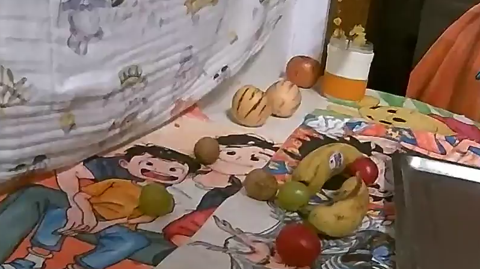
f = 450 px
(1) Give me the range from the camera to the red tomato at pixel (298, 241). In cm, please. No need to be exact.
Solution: 30
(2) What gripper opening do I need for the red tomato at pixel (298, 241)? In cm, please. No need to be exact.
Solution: 3
